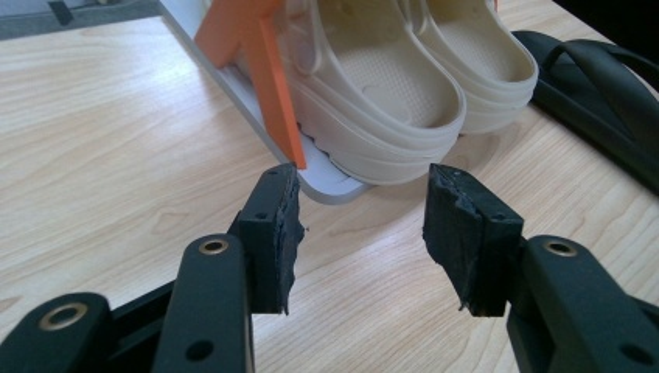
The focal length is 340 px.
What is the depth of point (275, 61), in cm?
18.9
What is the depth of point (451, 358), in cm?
18.7
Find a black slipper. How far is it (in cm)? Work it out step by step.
Location: (589, 90)
Opposite edges: (573, 130), (630, 53)
Apparent size = √((630 − 573)² + (130 − 53)²) = 96 px
Actual size ≈ 9.4 cm
Depth = focal length × actual size / apparent size = 340 × 9.4 / 96 = 33.3 cm
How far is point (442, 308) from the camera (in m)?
0.202
